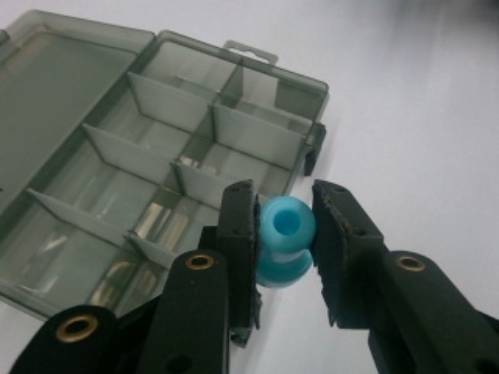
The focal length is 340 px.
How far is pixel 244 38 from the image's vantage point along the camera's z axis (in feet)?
1.022

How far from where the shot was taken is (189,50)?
0.244m

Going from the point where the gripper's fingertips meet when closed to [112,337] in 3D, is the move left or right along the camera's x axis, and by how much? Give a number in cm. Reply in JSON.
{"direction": "left", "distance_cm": 3.4}

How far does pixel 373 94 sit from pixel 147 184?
199 millimetres

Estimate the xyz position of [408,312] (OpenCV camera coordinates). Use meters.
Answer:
(0.027, 0.021, 0.057)

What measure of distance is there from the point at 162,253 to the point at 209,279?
116 millimetres

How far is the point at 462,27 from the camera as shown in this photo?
1.103 ft

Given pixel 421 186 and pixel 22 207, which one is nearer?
pixel 22 207

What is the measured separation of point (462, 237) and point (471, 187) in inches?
1.72

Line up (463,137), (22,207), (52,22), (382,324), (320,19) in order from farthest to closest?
(320,19) > (52,22) > (463,137) > (22,207) > (382,324)

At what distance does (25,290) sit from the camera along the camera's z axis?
0.193 metres

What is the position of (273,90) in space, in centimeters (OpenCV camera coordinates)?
(1.8, -7.0, 24.7)

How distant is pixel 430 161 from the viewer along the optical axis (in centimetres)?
25.7

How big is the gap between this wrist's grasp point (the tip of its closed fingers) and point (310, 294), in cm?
11.3

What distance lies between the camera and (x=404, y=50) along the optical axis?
12.38 inches

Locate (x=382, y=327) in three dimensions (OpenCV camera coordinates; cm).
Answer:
(2.7, 2.9, 6.8)

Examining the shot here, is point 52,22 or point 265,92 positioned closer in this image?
point 265,92

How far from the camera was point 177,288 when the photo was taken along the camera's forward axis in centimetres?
6.1

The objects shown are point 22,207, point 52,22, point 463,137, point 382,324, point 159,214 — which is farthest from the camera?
point 52,22

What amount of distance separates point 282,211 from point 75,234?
6.91 inches

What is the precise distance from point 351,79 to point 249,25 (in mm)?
111

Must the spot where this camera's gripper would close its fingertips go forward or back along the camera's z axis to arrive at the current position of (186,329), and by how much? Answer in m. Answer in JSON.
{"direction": "back", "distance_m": 0.061}

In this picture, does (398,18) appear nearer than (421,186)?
No

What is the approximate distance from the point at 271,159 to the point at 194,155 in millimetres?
55

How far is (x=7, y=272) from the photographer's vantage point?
20.0 cm

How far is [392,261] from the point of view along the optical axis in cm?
6.9

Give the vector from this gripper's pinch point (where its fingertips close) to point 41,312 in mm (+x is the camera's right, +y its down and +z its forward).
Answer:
(-108, 51, 44)
